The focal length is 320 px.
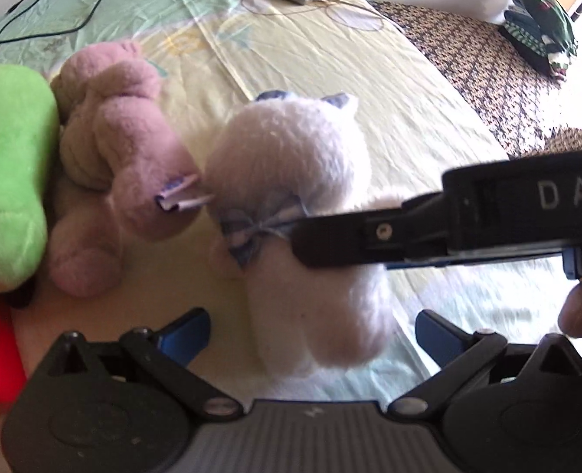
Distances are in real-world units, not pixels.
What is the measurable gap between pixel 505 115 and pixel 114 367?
25.67 inches

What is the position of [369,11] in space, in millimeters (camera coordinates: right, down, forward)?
(86, -264, 304)

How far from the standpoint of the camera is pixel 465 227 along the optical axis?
58 mm

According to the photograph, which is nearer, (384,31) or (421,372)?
(421,372)

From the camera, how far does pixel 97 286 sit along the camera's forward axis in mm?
133

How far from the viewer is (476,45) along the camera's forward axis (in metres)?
0.575

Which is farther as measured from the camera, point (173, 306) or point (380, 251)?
point (173, 306)

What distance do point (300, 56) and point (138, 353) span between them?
0.256 m

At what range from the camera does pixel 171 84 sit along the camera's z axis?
8.43 inches

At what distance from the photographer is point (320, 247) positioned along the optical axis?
0.362 feet

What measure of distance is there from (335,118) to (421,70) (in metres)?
0.216

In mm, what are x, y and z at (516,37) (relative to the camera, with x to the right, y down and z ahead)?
(631, -575, 618)

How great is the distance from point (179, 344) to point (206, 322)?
25 mm

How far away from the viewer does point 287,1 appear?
289mm

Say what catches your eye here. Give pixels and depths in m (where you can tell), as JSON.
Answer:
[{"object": "pink plush", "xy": [119, 153], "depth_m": 0.118}, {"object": "patterned blanket", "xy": [480, 58], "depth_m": 0.549}, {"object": "green plush", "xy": [3, 171]}, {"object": "yellow bed sheet", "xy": [393, 110], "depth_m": 0.234}, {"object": "white plush bunny", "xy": [289, 153], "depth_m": 0.115}, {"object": "black cable", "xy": [68, 1]}]

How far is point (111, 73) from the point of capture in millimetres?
125

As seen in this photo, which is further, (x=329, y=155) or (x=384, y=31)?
(x=384, y=31)

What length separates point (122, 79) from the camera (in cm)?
12.4
